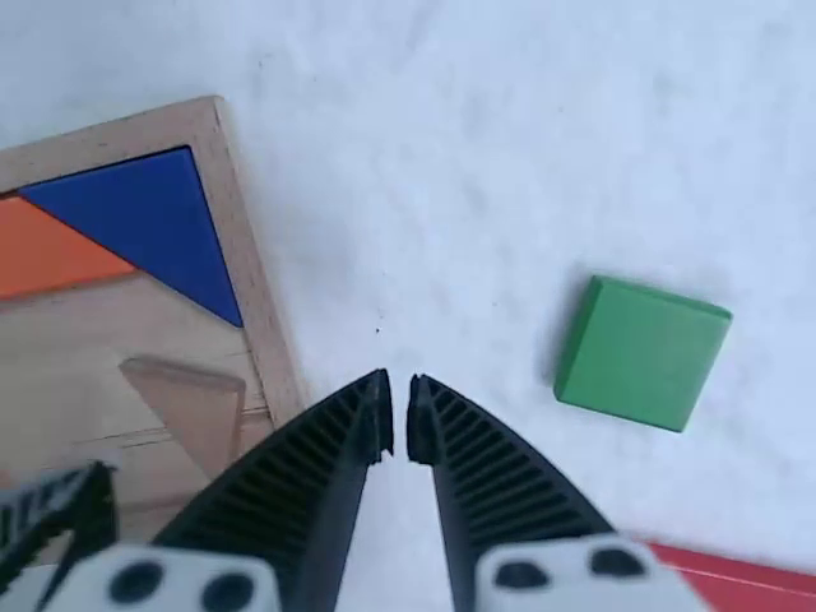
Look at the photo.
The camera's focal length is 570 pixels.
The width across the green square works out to 4 centimetres.
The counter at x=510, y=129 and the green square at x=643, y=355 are 7 centimetres apart.
